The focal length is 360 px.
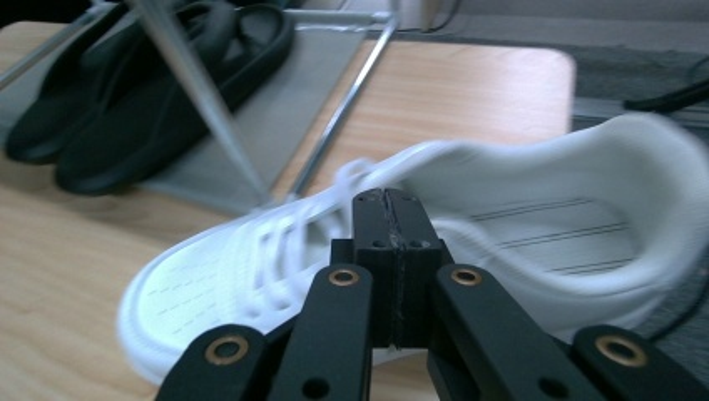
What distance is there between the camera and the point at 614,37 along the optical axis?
4.145 ft

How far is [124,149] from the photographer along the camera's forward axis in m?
0.290

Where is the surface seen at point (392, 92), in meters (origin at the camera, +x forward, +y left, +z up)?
(0.323, -0.034, 0.095)

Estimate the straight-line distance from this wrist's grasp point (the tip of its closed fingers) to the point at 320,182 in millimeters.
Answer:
170

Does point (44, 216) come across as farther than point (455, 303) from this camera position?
Yes

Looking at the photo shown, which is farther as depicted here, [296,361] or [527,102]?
[527,102]

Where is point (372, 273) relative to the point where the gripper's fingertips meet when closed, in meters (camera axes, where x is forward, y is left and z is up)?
(-0.032, 0.005, -0.010)

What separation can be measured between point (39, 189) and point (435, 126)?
0.365 m

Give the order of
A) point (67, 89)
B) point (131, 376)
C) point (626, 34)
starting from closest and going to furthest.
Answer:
point (131, 376), point (67, 89), point (626, 34)

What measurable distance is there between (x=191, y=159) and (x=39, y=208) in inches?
5.77

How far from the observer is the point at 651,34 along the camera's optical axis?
4.071 ft

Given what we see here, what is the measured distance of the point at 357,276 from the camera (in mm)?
73

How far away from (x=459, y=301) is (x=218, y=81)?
32.1 centimetres

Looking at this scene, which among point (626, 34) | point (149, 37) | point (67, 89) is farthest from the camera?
point (626, 34)

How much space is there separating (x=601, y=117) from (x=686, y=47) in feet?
1.429

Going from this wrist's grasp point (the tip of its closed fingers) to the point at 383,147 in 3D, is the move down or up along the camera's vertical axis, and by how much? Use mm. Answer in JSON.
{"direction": "up", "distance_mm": 48}

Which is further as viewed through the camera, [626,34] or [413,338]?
[626,34]

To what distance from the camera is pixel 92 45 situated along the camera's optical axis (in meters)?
0.383

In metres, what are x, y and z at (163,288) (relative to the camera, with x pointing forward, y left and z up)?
(0.185, 0.097, -0.045)

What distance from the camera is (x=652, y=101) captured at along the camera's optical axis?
3.479 ft

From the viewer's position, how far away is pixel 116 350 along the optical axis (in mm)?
232

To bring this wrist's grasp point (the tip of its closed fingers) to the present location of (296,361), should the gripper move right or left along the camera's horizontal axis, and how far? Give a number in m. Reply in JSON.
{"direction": "left", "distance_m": 0.017}

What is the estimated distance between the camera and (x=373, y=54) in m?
0.352

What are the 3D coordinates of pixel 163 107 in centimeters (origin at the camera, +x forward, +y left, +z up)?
(30.7, 16.2, 7.8)

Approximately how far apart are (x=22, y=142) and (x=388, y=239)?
38.5 centimetres

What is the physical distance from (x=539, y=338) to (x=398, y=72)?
12.37 inches

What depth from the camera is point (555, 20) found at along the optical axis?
1.373 meters
